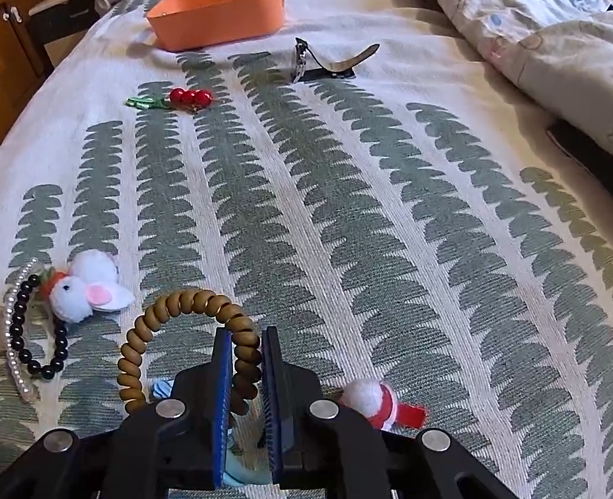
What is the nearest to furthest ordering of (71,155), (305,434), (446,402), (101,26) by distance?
1. (305,434)
2. (446,402)
3. (71,155)
4. (101,26)

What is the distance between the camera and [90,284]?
201mm

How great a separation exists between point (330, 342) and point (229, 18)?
426 mm

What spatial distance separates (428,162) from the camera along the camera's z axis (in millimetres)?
268

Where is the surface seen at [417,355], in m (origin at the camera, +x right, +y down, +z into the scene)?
(0.063, 0.058, 0.193)

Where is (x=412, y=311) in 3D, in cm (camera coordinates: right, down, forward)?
(6.3, 3.5, 20.6)

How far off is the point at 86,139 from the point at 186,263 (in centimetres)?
22.0

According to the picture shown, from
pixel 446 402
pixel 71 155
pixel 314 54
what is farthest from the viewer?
pixel 314 54

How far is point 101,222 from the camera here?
0.263 m

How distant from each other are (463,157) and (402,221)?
3.78 inches

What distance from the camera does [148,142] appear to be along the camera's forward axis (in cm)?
31.9

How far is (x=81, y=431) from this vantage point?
0.164 metres

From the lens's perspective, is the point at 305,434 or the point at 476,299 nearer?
the point at 305,434

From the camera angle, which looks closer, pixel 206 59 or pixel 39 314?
pixel 39 314

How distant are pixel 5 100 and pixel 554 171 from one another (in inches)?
58.47

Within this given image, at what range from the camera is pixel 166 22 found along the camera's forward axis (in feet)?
1.324

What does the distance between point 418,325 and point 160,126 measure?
11.73 inches

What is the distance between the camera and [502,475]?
0.487ft

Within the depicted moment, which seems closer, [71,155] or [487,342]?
[487,342]

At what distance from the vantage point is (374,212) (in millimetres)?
239

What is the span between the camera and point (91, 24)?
1.122 metres

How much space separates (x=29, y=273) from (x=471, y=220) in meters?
0.315

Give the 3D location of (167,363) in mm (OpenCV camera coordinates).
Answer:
(-80, 68, 198)
